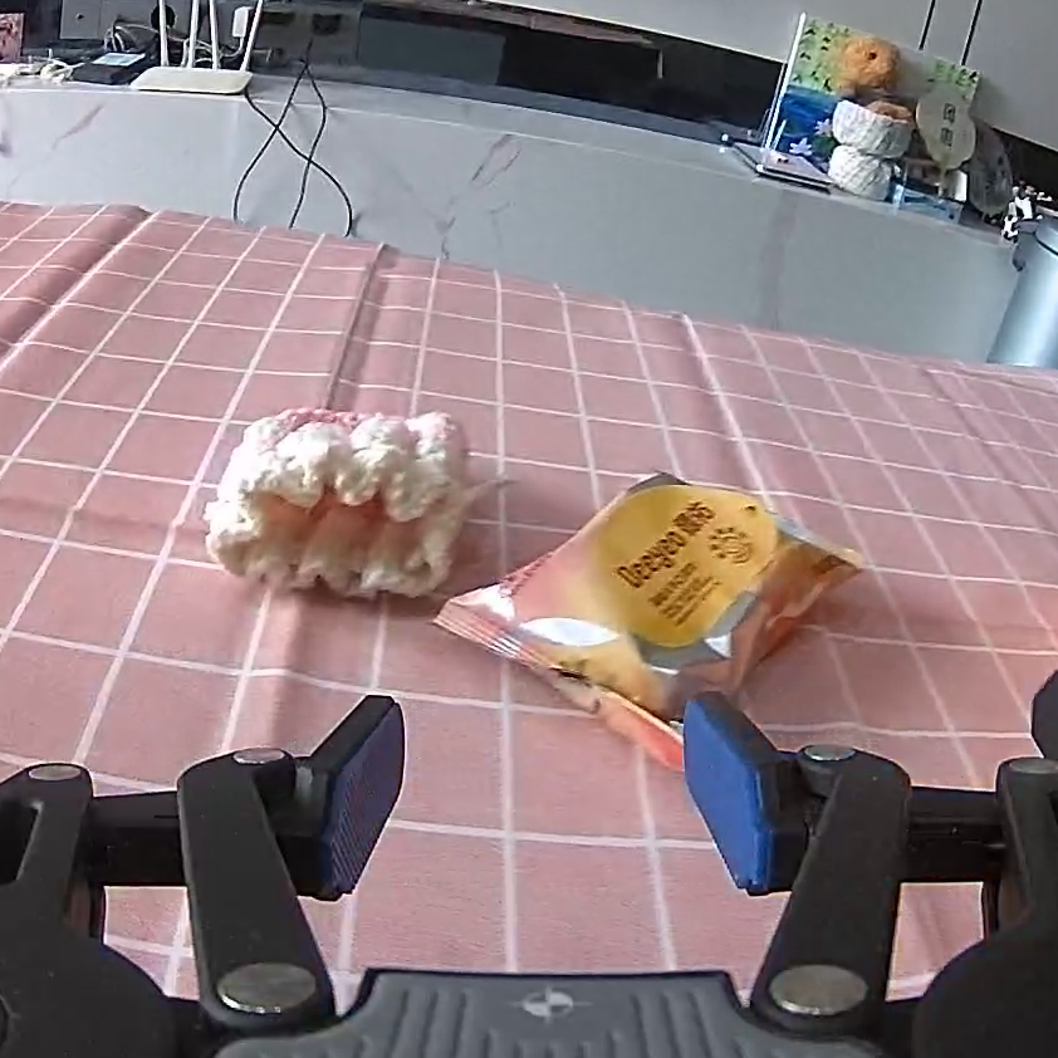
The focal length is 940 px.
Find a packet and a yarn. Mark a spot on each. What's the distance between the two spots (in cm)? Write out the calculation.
Packet: pixel (667, 597), depth ≈ 27.2 cm
Yarn: pixel (341, 515), depth ≈ 27.5 cm
Difference across the image ≈ 9.9 cm
Depth difference = 27.5 - 27.2 = 0.3 cm
Distance = √(difference across the image² + depth difference²) = √(9.9² + 0.3²) = 9.9 cm
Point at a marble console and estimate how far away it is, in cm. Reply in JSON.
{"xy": [415, 155], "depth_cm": 138.7}
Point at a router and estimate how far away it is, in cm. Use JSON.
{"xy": [191, 73], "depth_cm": 137.5}
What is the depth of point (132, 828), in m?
0.08
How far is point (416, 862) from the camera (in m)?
0.22
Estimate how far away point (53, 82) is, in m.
1.30
